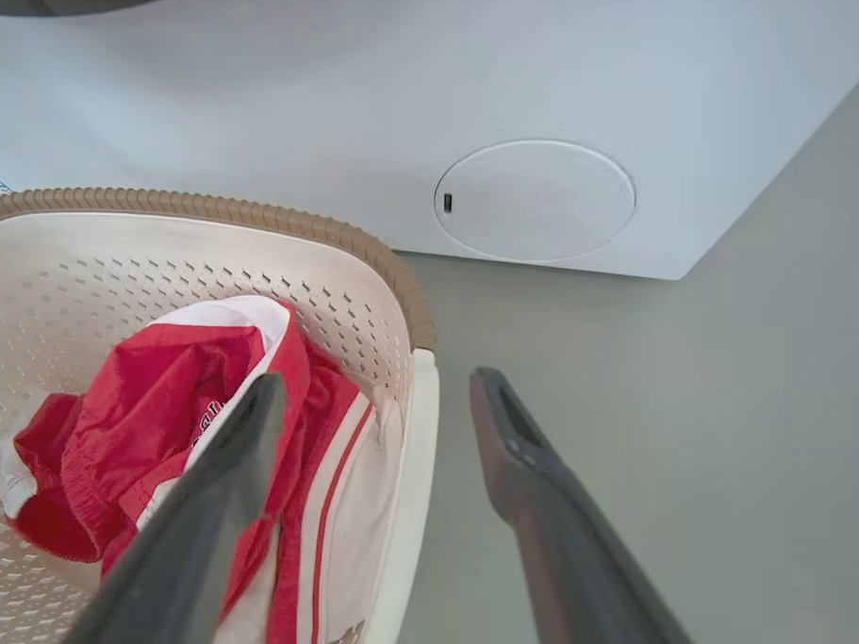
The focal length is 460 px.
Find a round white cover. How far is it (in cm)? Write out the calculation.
Position in the image: (534, 202)
Endpoints: (434, 202), (635, 202)
Apparent span = 635 − 434 = 201 px
Real span ≈ 11.1 cm
Distance from the camera = focal length × real span / apparent span = 460 × 11.1 / 201 = 25.4 cm
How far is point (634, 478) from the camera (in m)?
0.27
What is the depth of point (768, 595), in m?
0.23
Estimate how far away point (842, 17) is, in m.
0.14
